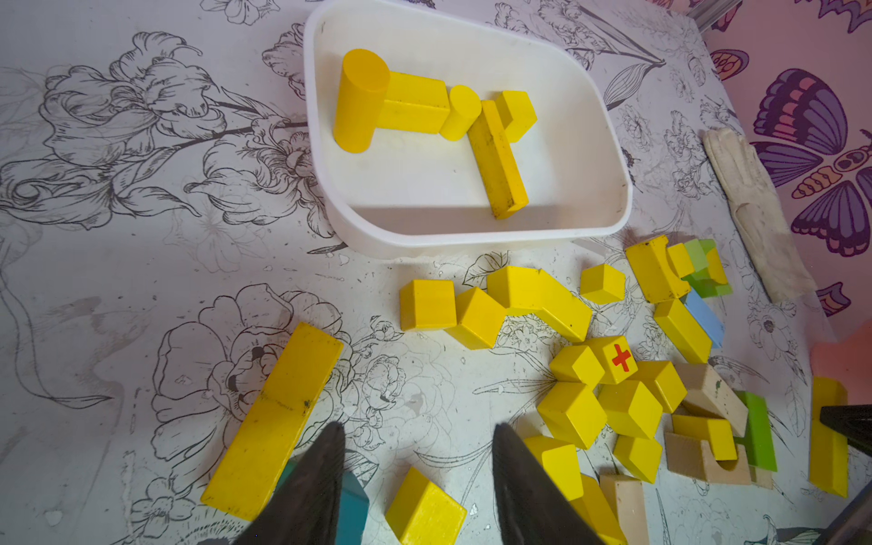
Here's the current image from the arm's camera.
| TCP to the long flat yellow plank located at column 274, row 420 along tool axis | 5.0 centimetres. |
| the long thin bar located at column 497, row 160 in-plane end effector correction | Right: 6.4 centimetres and up: 4.7 centimetres. |
| tool-frame up/down offset to the teal block located at column 354, row 507 | Down: 7.6 centimetres. |
| tool-frame up/down offset to the yellow cube located at column 424, row 512 | Down: 9.7 centimetres. |
| forward fingertip travel left to the teal block located at column 354, row 507 | 2.1 centimetres. |
